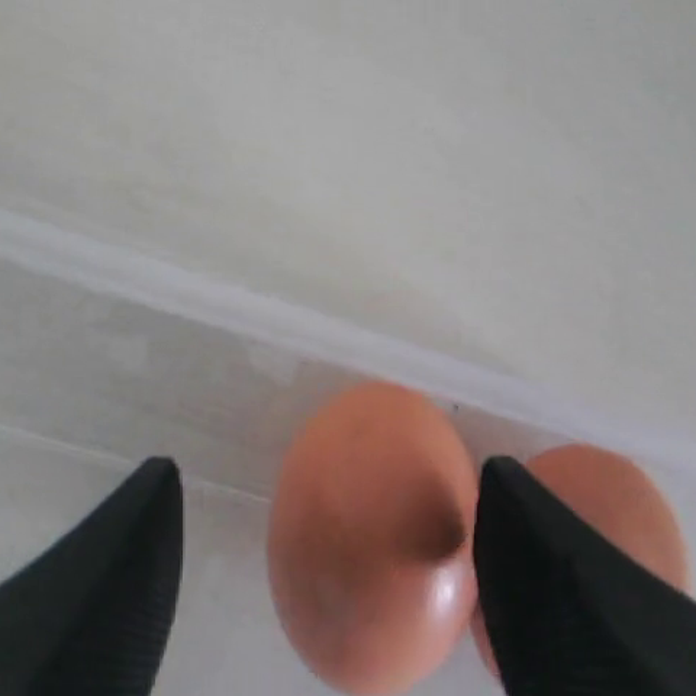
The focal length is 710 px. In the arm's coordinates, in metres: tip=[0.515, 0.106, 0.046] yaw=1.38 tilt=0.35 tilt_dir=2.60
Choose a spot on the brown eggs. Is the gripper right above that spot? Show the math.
Brown eggs: pixel (363, 551)
Spot straight below the gripper: (331, 499)
Offset right in the picture ≈ 0.006 m
Offset up in the picture ≈ -0.008 m
Picture right, in the arm's axes = (cos(yaw), sin(yaw)) = (cos(1.38), sin(1.38)) = (0.190, 0.982)
Picture up, in the arm's axes = (-sin(yaw), cos(yaw)) = (-0.982, 0.190)
Move = offset right * picture right + offset up * picture up = 0.006 * (0.190, 0.982) + (-0.008) * (-0.982, 0.190) = (0.009, 0.004) m
New position = tip + move = (0.515, 0.106) + (0.009, 0.004) = (0.524, 0.110) m
Length of the move = sqrt(0.009^2 + 0.004^2) = 0.010 m
Lined up (within 0.02 m)? 0.010 < 0.02, so yes
